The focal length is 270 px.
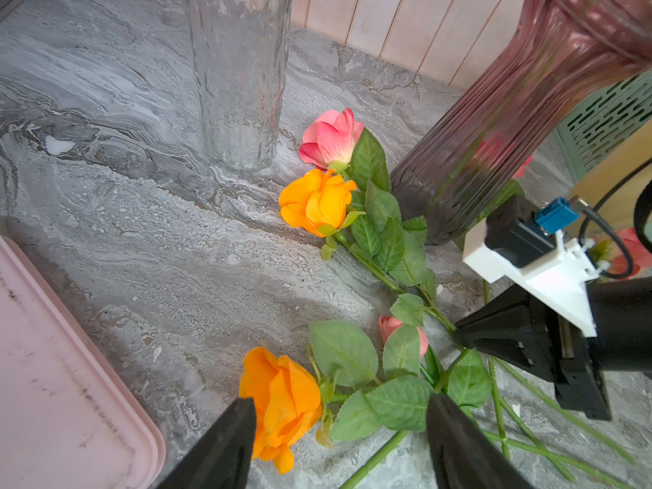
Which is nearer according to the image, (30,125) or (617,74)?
(617,74)

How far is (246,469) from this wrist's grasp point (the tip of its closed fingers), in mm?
34

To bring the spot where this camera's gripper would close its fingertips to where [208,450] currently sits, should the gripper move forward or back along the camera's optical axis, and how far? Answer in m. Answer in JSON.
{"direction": "back", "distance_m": 0.025}

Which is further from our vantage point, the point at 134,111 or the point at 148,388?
the point at 134,111

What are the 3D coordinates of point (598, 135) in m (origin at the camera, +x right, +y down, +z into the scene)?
(0.445, -0.166, 0.424)

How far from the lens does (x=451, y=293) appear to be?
29.1 cm

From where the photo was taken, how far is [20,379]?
16.3cm

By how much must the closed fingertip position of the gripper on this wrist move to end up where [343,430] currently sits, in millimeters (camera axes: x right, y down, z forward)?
(7, 69, 93)

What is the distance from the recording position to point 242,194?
28.0 cm

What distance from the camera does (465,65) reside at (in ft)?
1.588

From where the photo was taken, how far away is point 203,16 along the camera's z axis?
178 millimetres

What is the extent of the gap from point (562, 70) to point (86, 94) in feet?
1.303

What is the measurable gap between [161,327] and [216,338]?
41 mm

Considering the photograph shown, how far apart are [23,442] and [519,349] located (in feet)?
1.026

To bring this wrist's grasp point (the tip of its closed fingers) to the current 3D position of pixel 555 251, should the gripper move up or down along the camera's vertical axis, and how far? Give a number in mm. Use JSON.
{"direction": "up", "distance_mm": 49}

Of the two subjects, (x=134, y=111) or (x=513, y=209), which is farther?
(x=134, y=111)

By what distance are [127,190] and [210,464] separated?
0.256 m

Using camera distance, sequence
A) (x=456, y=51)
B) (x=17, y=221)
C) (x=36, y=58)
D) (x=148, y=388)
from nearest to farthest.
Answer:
(x=148, y=388)
(x=17, y=221)
(x=36, y=58)
(x=456, y=51)

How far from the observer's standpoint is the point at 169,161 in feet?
0.902

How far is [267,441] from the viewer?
15.6 cm

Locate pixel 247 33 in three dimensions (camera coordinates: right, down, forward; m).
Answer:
(-0.050, -0.129, 0.184)

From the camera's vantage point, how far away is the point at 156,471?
0.536 ft

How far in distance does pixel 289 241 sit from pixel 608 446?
0.382 metres

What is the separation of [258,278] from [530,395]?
292 mm

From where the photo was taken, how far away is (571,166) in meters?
0.457

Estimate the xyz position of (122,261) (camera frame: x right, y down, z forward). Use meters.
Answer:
(-0.161, 0.013, 0.227)

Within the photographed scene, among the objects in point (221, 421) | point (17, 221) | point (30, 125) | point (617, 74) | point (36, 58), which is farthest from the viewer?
point (36, 58)
